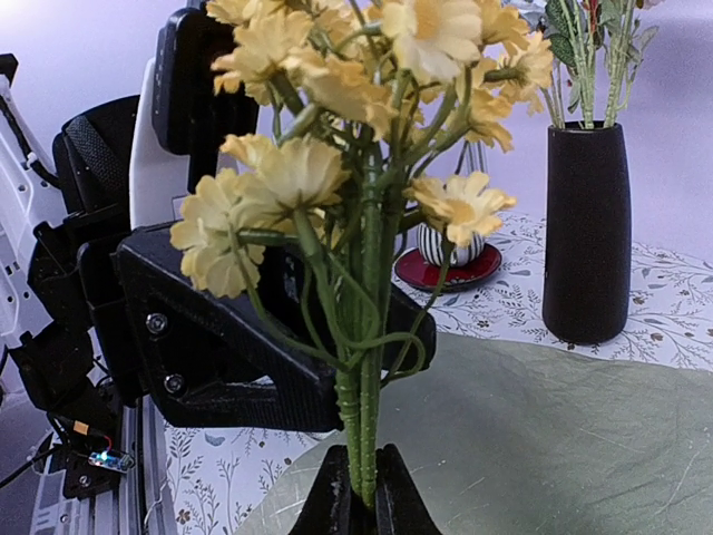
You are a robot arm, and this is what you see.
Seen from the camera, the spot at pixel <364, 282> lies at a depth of 6.8 cm.
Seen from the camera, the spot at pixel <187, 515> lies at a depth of 24.3 cm.
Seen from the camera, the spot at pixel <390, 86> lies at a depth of 5.9 cm.
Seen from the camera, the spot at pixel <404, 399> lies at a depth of 32.5 cm.
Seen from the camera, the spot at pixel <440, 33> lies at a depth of 5.2 cm.
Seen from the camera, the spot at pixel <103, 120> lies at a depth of 15.2 cm.
